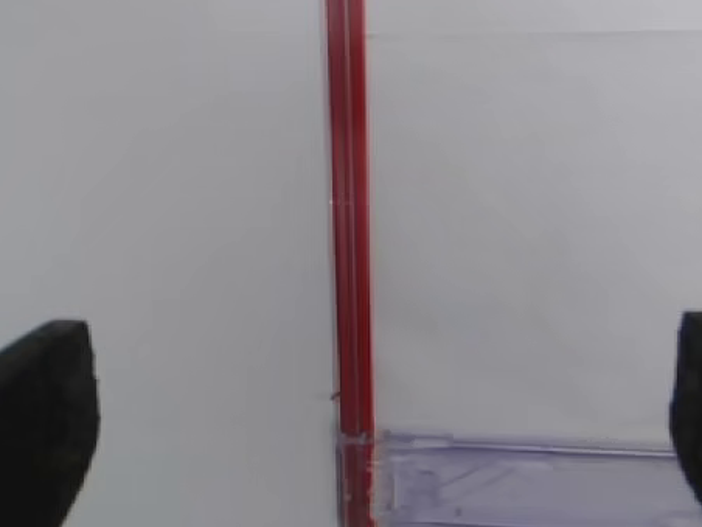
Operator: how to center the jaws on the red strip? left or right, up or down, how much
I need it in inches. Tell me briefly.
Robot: Approximately 0.3 inches to the left and 5.0 inches down.
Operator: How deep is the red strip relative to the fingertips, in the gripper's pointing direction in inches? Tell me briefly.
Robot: Something like 3.8 inches.
